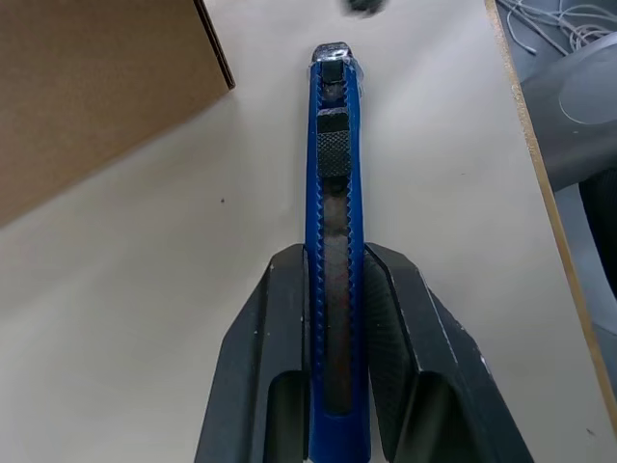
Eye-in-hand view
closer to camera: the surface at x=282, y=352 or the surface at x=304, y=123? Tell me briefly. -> The surface at x=282, y=352, it seems.
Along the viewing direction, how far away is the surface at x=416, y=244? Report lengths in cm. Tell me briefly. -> Estimated at 9.9 cm.
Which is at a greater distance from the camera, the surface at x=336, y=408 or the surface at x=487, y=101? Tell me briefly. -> The surface at x=487, y=101, I'd say.
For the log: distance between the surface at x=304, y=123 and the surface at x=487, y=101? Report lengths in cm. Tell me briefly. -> ~5.5 cm
